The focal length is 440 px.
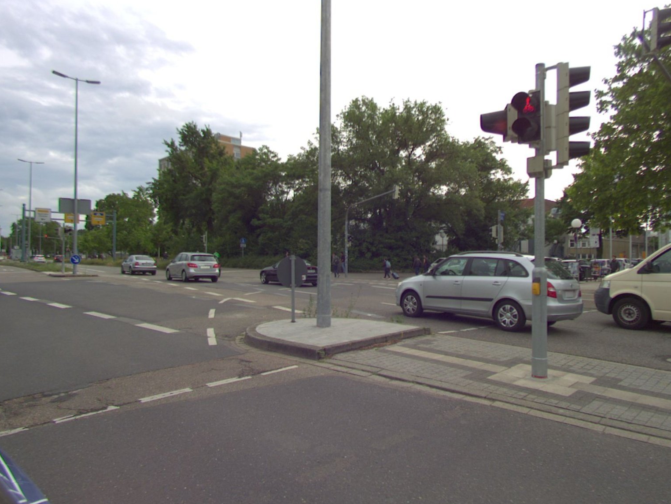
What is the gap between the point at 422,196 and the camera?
36.0 metres

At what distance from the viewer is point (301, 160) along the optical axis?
4073cm

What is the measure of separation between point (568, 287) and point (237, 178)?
39440mm

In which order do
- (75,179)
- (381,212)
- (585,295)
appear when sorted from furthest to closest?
(381,212), (75,179), (585,295)

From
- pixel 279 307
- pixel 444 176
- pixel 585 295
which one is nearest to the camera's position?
pixel 585 295

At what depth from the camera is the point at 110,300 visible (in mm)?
14474

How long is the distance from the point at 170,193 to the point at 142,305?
47.4 m

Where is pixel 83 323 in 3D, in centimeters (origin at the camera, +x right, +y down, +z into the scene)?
(-547, 150, 979)

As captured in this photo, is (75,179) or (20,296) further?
(75,179)

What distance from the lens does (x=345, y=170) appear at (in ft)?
125

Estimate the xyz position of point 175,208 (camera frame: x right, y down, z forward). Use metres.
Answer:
(-22.98, -6.11, 63.75)

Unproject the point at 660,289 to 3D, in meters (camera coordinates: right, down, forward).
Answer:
(6.58, 0.73, 8.68)

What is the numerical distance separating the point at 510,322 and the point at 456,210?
35.0 metres

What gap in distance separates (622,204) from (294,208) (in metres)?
29.9

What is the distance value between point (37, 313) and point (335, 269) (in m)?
22.0

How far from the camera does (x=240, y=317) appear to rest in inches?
413

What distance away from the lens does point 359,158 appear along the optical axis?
35.8 meters

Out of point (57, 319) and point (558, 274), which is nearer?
point (558, 274)

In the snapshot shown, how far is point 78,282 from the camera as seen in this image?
22.9 metres

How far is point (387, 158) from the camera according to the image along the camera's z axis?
36957 mm

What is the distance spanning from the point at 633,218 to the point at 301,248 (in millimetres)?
26585

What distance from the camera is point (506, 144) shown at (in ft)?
17.2

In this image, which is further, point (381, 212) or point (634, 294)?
point (381, 212)
